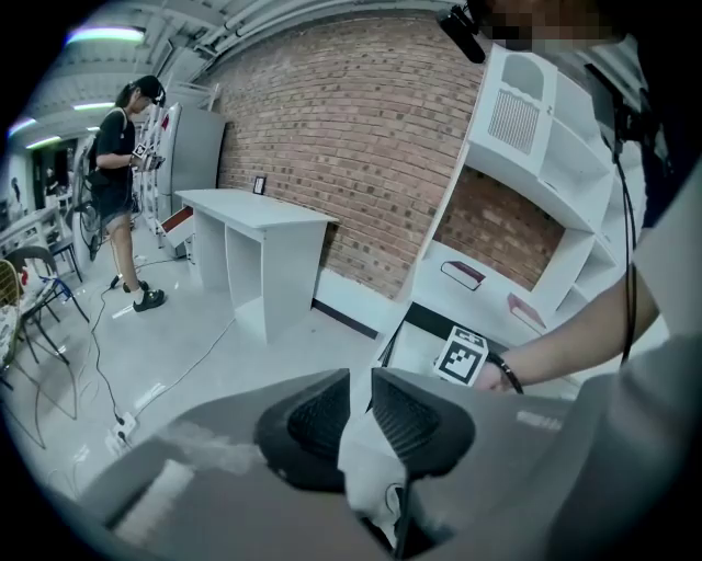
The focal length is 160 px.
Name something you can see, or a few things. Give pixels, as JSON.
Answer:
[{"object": "wall", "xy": [328, 122]}]

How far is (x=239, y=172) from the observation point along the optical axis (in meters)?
1.23

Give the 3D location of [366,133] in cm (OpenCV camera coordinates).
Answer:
(7.7, -89.8, 78.2)

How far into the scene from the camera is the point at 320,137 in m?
0.88

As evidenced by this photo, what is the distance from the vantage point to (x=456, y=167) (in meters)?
0.53

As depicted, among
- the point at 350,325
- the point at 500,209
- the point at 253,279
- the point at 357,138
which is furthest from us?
the point at 350,325

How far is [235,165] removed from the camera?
122.2 cm

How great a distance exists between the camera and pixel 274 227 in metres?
0.62

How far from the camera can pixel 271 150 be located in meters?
1.03

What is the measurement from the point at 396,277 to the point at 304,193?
882mm

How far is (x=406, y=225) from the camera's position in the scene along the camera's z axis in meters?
0.92

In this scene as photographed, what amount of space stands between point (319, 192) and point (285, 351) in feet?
3.48

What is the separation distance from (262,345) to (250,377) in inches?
8.59

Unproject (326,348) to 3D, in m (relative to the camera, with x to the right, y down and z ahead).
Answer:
(-0.181, 0.430, 1.038)

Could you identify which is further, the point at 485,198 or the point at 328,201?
the point at 328,201

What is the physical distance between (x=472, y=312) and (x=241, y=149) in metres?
2.06

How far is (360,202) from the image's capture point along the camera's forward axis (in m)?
0.96

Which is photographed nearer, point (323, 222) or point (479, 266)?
point (479, 266)
